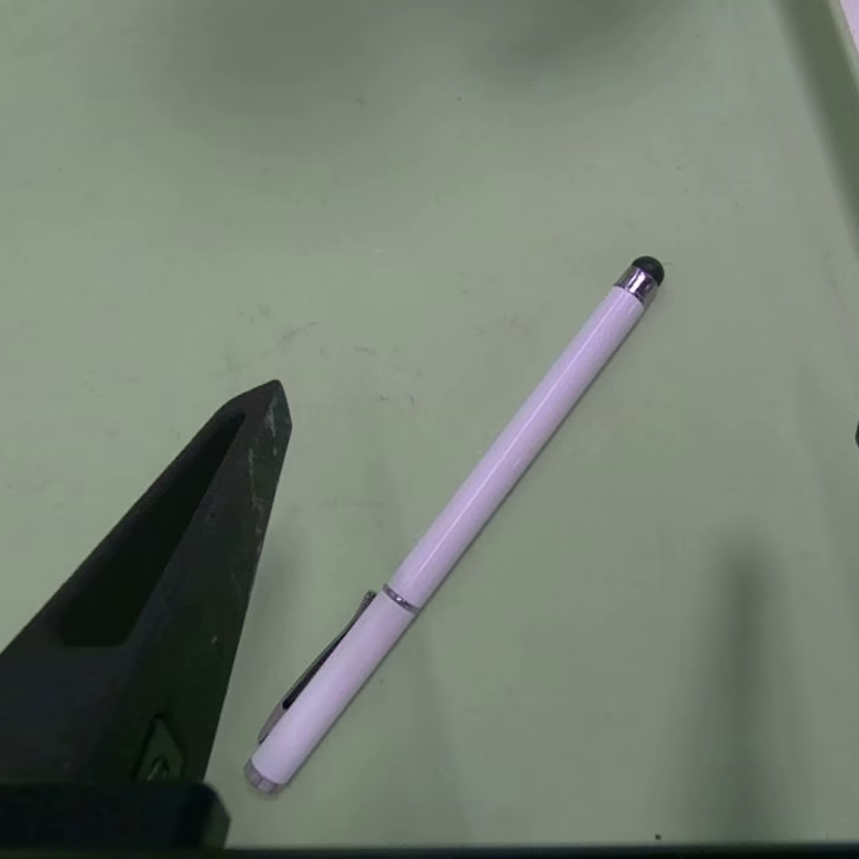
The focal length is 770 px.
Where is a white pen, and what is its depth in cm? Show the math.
Location: (339, 672)
Edges: (252, 784), (654, 260)
Size in the image = √((654 − 252)² + (784 − 260)²) = 660 px
Physical size ≈ 14.0 cm
Depth = focal length × physical size ÷ size in the image = 770 × 14.0 ÷ 660 = 16.3 cm
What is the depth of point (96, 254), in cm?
18.1
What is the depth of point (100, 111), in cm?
18.7
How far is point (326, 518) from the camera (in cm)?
17.0
